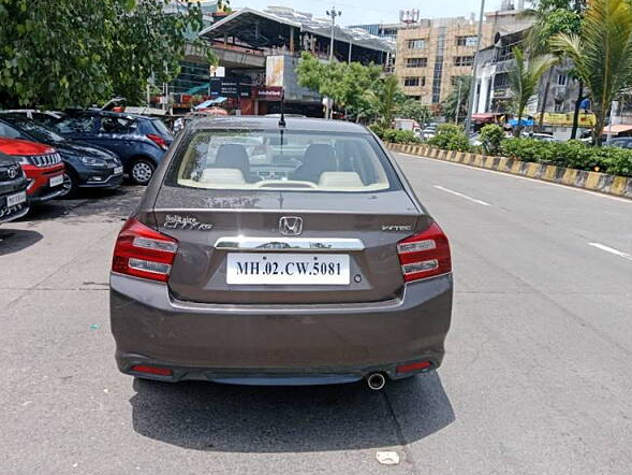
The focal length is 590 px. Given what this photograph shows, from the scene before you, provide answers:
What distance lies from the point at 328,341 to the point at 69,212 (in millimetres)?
8085

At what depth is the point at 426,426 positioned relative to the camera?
3.11 meters

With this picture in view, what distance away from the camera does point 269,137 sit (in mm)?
3774

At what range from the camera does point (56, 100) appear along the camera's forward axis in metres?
9.71

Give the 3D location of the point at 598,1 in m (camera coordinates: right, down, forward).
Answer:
(7.51, -6.27, 15.78)

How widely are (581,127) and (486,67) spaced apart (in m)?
20.6

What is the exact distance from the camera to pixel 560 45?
17.5 metres

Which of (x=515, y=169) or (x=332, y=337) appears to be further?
(x=515, y=169)

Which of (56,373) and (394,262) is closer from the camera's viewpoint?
(394,262)

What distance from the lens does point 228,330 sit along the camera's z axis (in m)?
2.65

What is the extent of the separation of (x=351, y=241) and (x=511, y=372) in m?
1.77

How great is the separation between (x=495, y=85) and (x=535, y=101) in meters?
8.62

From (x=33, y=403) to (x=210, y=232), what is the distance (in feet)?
4.86

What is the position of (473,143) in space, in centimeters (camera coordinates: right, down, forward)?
(793, -472, 2978)

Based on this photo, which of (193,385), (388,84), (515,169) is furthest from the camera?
(388,84)

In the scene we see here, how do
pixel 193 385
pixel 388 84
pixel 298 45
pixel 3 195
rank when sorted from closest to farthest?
pixel 193 385, pixel 3 195, pixel 388 84, pixel 298 45

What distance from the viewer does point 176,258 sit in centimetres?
271

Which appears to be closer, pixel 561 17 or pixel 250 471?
pixel 250 471

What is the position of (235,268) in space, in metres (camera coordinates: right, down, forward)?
(-0.37, 0.14, 2.70)

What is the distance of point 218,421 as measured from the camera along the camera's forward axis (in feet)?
10.1

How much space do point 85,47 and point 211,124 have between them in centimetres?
679

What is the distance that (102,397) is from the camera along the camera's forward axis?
130 inches

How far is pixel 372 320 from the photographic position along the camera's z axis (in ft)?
8.96
